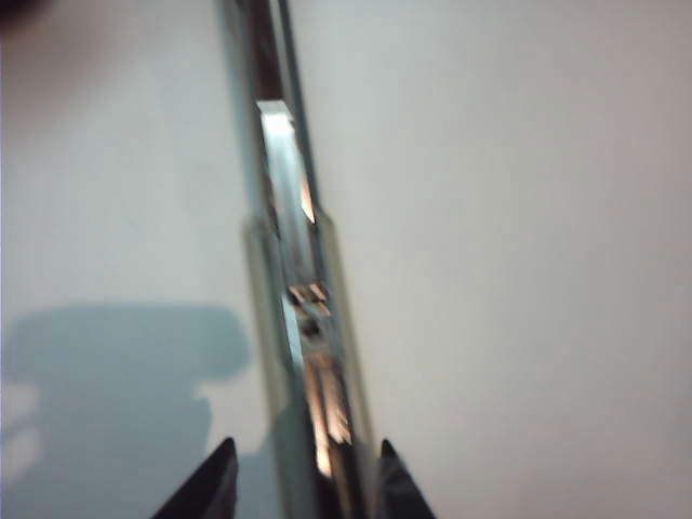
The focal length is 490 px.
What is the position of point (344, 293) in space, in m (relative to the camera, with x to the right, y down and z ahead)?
(-0.004, 0.013, 0.199)

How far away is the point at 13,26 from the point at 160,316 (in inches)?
5.22

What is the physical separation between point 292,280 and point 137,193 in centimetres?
7.6

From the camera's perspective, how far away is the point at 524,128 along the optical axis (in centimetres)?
23.4

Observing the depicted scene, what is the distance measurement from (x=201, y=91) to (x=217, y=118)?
1.4 cm

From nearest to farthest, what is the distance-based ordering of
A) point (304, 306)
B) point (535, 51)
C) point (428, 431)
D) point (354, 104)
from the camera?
point (304, 306)
point (428, 431)
point (354, 104)
point (535, 51)

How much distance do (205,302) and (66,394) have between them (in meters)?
0.056

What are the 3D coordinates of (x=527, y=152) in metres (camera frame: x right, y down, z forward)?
(0.081, -0.051, 0.231)

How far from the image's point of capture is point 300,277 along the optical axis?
169 millimetres

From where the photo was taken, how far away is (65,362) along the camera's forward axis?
177 mm

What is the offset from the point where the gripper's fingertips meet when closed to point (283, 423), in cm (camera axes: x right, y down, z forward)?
(-1.7, 2.2, 8.7)

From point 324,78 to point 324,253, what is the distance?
92 millimetres

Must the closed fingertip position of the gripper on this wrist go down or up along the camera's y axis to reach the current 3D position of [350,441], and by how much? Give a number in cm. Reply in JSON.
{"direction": "down", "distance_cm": 2.1}

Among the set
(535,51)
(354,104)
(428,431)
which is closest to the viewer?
(428,431)

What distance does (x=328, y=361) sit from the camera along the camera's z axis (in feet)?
0.542

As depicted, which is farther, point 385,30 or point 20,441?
point 385,30

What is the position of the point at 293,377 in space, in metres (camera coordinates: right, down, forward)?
(-0.021, 0.039, 0.165)

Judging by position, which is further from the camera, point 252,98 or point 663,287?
point 663,287

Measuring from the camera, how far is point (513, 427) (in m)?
0.201

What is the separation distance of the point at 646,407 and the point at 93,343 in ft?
0.743

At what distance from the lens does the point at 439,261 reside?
0.211 m

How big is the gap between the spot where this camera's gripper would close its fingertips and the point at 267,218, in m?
0.097

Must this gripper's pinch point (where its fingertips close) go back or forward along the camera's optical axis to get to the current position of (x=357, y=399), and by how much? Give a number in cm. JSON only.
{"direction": "forward", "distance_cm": 9.3}

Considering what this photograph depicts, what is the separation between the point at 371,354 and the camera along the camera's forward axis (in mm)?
197

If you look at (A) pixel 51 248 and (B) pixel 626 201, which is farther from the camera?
(B) pixel 626 201

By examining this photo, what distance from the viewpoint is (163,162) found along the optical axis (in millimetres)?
198

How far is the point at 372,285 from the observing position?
0.668 ft
